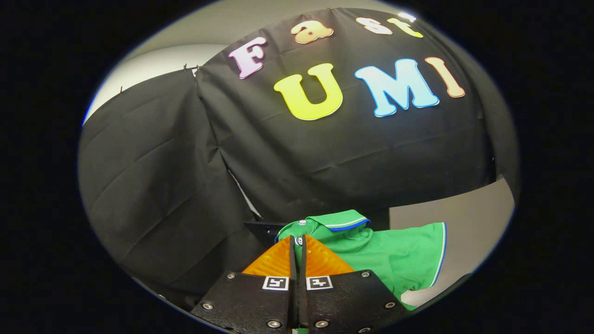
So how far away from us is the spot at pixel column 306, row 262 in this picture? 0.091 m.
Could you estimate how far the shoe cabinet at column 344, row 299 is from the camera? I can't spot any shoe cabinet.
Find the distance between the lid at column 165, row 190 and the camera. I can't tell, because I don't see any lid.
